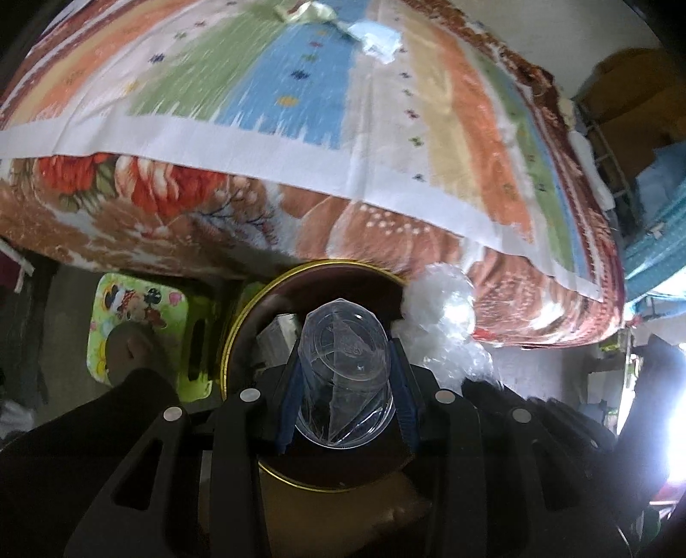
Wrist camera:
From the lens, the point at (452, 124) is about 315 mm away.
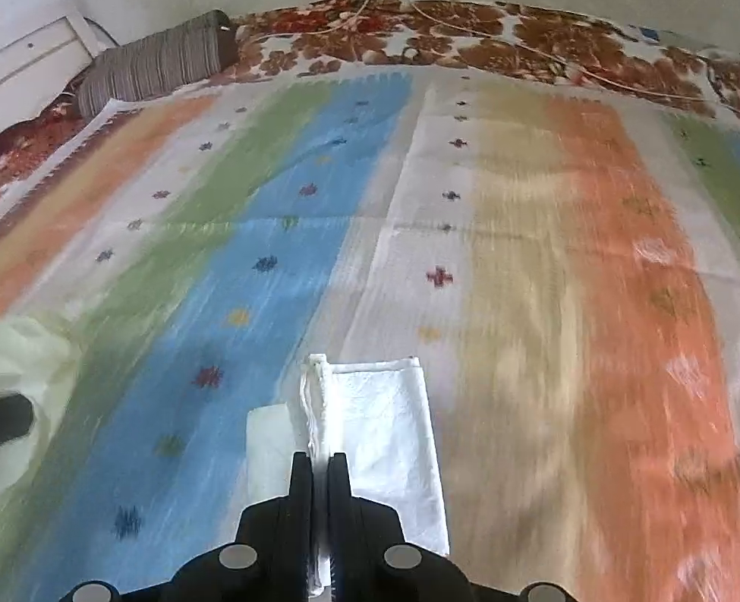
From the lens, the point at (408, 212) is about 415 mm away.
